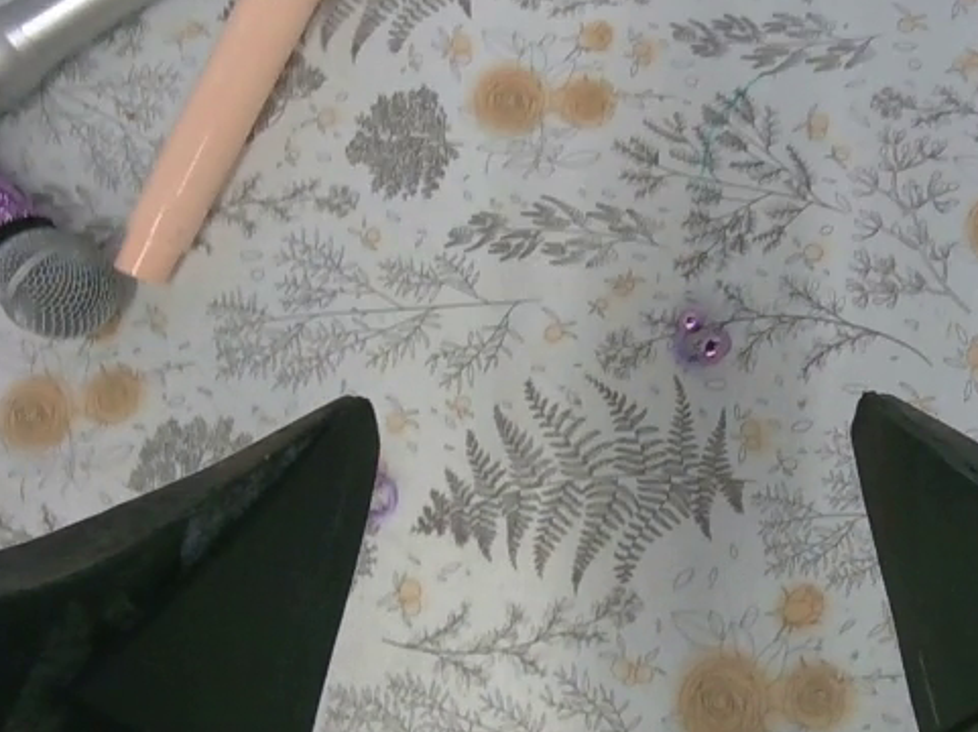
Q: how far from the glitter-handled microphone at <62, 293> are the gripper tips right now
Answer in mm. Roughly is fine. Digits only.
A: 368
